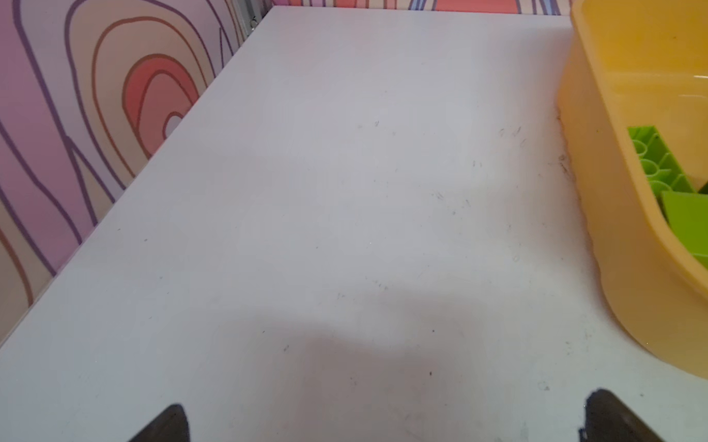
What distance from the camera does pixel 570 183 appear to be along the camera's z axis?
22.3cm

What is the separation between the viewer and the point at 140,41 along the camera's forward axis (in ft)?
1.081

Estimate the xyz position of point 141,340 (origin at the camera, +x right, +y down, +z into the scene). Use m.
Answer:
(-0.118, 0.062, 0.194)

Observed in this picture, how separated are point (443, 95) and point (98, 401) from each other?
0.299 meters

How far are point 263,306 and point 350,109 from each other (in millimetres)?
172

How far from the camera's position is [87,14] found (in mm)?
282

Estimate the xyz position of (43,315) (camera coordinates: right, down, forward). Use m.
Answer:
(-0.185, 0.053, 0.209)

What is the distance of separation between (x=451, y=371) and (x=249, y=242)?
0.459ft

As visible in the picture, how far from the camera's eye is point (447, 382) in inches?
6.45

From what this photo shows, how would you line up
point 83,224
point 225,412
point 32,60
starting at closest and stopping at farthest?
point 225,412 < point 32,60 < point 83,224

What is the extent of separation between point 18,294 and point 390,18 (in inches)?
15.91

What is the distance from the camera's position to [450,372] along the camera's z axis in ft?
0.546

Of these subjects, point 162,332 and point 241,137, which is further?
point 241,137

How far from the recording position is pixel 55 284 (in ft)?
0.725

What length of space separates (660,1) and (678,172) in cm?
13.2

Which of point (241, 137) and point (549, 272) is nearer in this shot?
point (549, 272)

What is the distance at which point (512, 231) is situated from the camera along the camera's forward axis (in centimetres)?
20.8

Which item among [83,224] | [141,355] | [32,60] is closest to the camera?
[141,355]

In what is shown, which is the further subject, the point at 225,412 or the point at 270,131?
the point at 270,131

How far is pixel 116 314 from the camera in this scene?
0.204 meters

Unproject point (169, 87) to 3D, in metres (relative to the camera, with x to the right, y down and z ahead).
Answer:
(-0.192, -0.131, 0.369)

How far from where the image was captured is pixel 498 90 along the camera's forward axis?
0.288 metres

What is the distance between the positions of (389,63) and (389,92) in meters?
0.044
